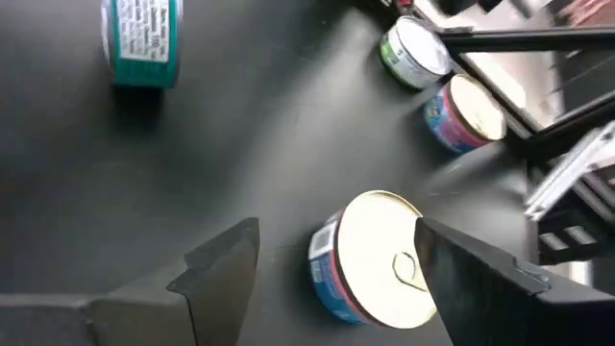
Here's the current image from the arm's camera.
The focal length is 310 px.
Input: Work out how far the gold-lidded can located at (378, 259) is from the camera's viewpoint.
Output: 19.0 centimetres.
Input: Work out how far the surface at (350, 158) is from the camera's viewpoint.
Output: 27.0 centimetres.
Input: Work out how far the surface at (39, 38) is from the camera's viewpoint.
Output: 18.5 centimetres.
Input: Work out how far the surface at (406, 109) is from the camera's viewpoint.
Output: 34.3 centimetres.
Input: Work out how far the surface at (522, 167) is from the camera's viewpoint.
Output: 42.1 centimetres.
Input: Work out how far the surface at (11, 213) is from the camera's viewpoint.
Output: 14.6 centimetres.
